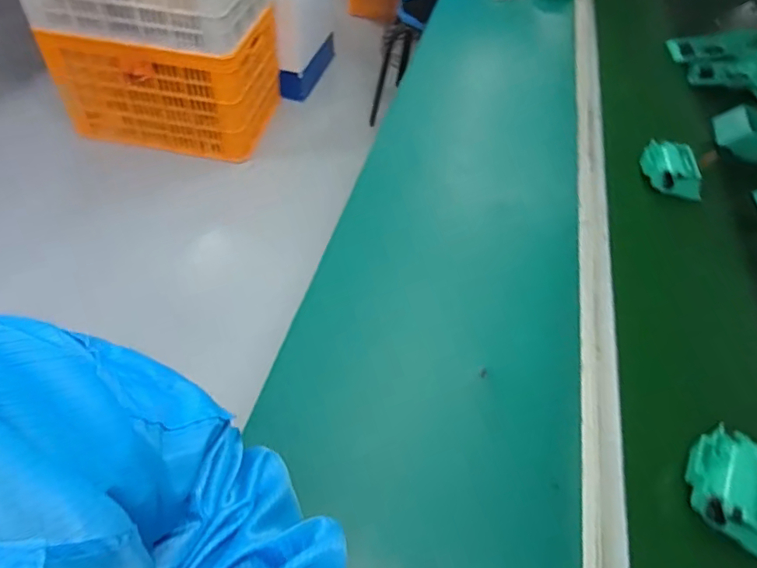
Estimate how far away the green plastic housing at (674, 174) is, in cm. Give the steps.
Endpoints: (641, 170), (700, 170)
Real size ≈ 8.4 cm
Size in the image = 700 - 641 = 59 px
Focal length ≈ 530 px
Distance from the camera = focal length × real size / size in the image = 530 × 8.4 / 59 = 75.5 cm
